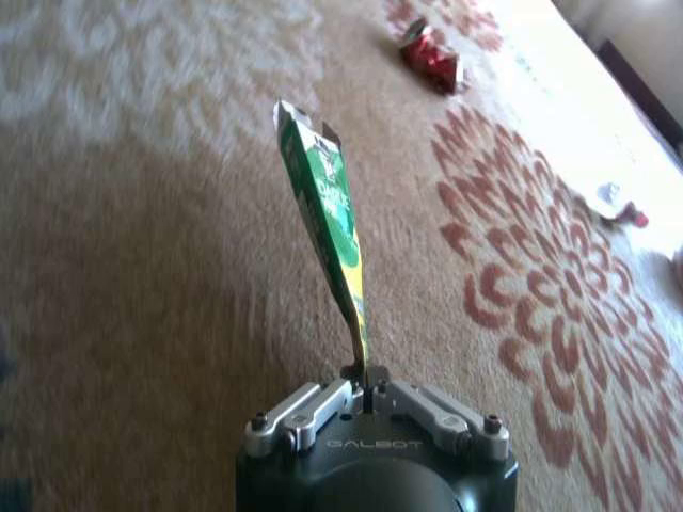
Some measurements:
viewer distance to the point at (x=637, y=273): 70.3 centimeters
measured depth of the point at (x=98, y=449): 16.7 centimeters
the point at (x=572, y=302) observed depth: 49.1 centimeters
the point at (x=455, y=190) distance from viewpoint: 46.1 centimeters
